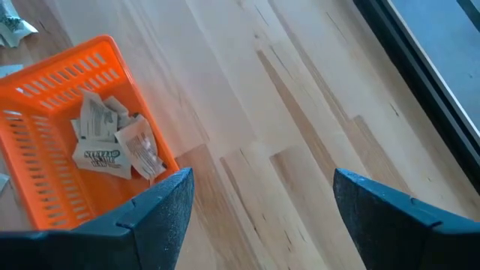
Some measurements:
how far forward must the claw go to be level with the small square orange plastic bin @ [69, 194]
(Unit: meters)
0.087 m.
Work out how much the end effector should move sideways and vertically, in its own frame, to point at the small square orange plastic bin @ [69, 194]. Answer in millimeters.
Left 165 mm and down 68 mm.
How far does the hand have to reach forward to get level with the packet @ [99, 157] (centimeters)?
11.6 cm.
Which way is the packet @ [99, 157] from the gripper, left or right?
Left.
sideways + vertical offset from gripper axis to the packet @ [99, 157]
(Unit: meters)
Left 0.150 m and down 0.046 m.
